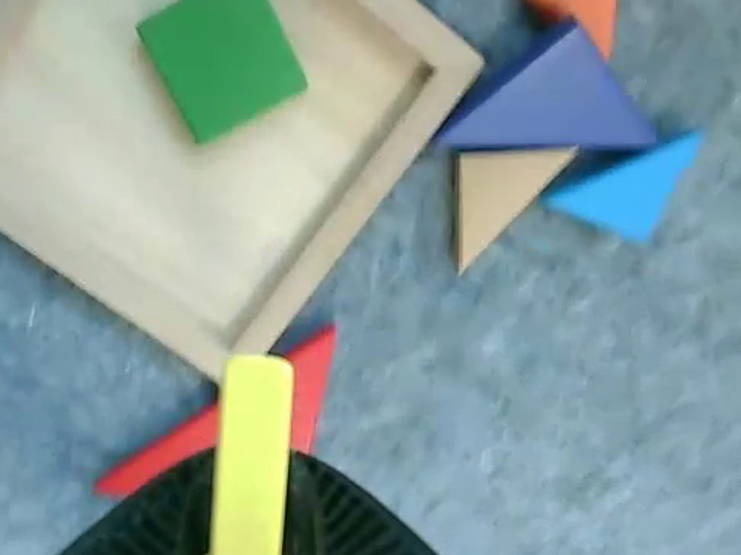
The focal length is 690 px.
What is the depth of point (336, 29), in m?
0.195
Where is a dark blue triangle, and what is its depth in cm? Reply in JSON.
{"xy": [560, 98], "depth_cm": 18.8}
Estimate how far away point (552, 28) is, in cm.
18.4
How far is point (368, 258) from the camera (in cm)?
21.3
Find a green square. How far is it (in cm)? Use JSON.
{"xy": [217, 48], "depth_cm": 18.6}
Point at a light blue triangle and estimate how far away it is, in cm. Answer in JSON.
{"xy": [624, 197], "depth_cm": 20.1}
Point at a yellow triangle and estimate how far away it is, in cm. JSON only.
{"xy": [499, 182], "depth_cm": 20.0}
